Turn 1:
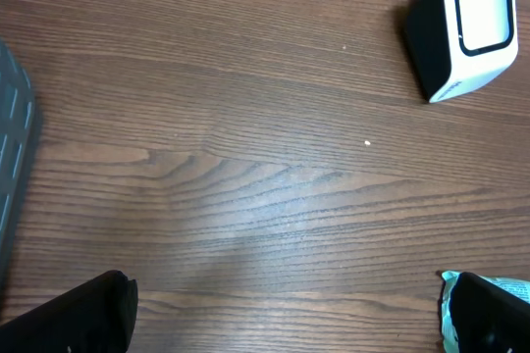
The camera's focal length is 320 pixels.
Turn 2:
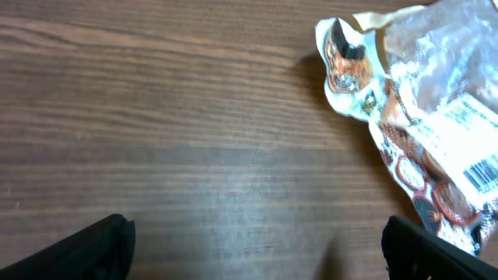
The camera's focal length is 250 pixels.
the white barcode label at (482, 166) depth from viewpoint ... 5.0in
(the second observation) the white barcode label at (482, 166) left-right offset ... Right by 4.7in
